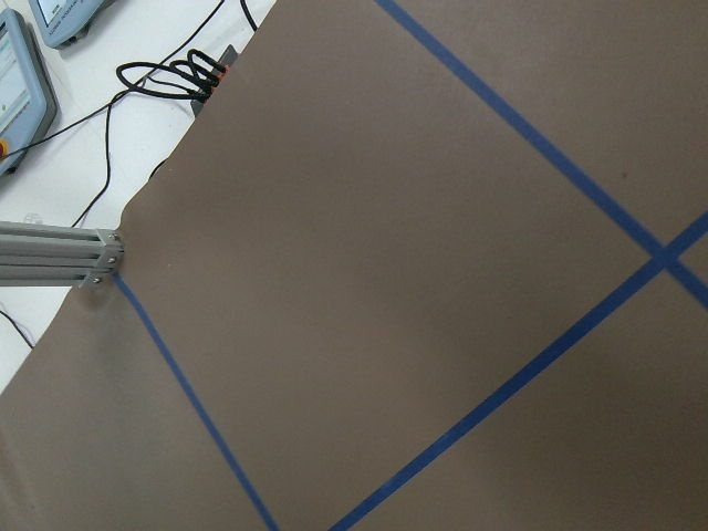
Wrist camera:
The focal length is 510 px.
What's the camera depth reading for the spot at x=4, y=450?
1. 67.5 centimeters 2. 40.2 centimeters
1
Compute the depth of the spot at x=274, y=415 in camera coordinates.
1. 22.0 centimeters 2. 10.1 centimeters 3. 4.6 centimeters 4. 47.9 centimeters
4
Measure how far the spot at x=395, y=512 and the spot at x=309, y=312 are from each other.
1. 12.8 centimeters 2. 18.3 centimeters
2
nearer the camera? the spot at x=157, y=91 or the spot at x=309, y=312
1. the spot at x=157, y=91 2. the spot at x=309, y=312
2
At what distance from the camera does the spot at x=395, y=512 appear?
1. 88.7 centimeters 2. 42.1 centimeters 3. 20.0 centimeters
2
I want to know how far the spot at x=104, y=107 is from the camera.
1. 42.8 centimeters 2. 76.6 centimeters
2
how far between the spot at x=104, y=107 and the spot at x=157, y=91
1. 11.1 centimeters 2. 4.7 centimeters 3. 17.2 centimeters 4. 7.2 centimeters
1
